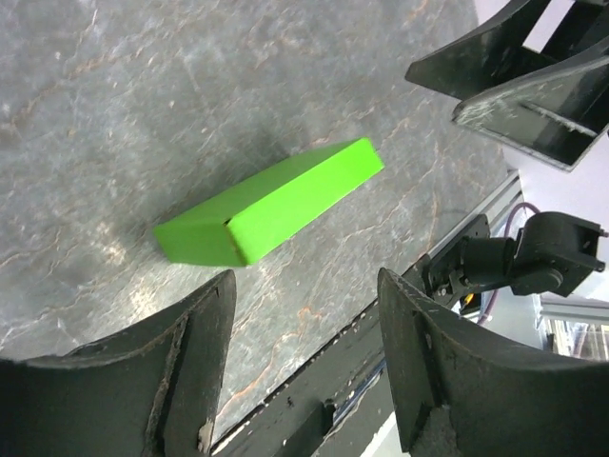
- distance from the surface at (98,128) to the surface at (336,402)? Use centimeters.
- 28.1 cm
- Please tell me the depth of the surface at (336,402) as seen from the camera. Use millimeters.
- 329 mm
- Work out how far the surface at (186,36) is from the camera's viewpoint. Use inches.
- 9.7 in
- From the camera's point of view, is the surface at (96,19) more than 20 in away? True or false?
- False
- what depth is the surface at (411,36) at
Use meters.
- 0.455 m
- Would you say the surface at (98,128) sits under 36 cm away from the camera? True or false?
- True
